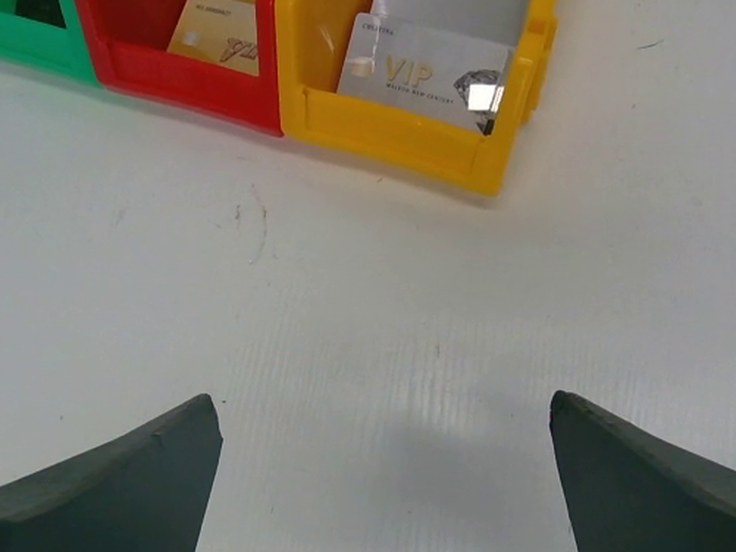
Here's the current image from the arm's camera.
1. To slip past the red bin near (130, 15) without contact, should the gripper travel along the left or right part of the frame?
right
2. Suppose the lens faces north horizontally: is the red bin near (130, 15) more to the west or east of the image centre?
west
